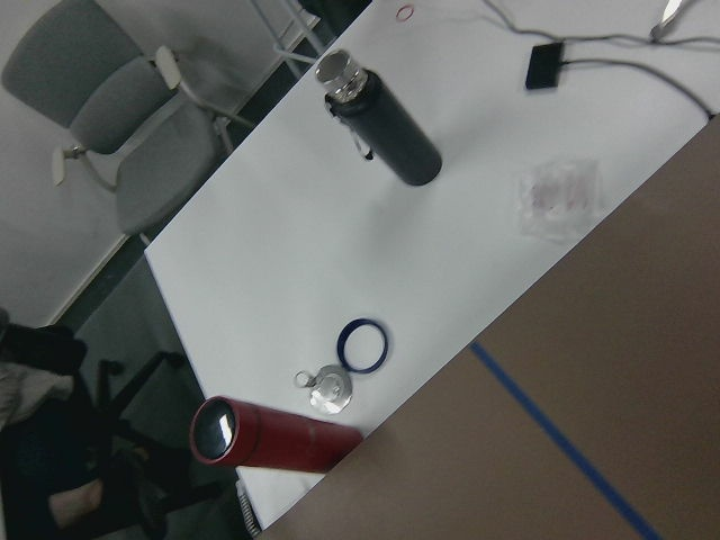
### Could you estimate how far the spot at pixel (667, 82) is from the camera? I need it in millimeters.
619

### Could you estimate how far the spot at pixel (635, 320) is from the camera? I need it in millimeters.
442

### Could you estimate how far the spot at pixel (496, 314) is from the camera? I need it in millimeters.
627

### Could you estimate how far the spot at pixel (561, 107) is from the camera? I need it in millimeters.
682

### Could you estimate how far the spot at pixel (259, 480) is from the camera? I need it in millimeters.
725

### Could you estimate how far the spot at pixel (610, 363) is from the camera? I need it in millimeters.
440

